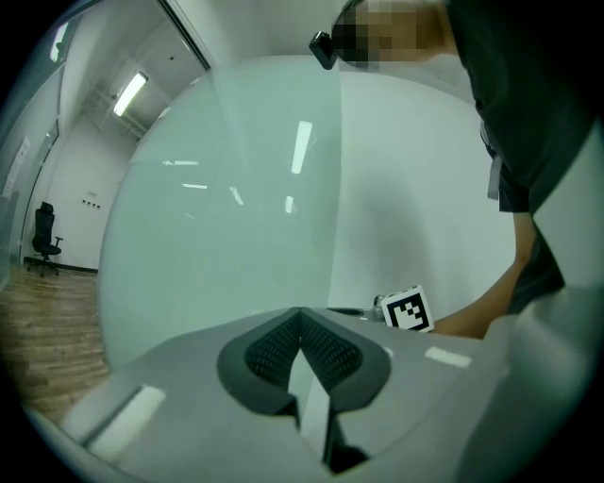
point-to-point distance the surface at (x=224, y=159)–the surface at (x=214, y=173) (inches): 2
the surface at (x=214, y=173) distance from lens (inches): 15
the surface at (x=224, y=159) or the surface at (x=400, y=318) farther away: surface at (x=224, y=159)
